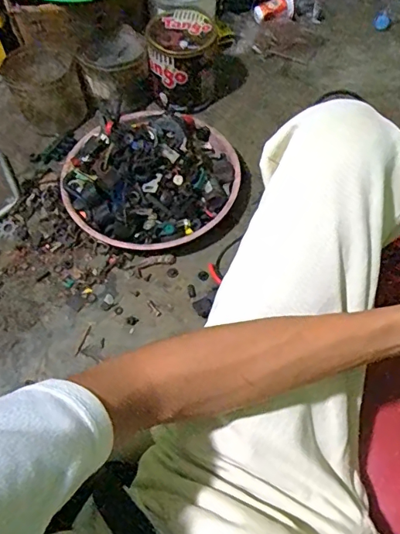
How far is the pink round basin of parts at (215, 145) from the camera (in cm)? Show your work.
Edges: (58, 177), (241, 177)
Actual size ≈ 35.8 cm
Size in pixels = 241 - 58 = 183 px
Focal length ≈ 470 px
Depth = focal length × actual size / size in pixels = 470 × 35.8 / 183 = 91.9 cm
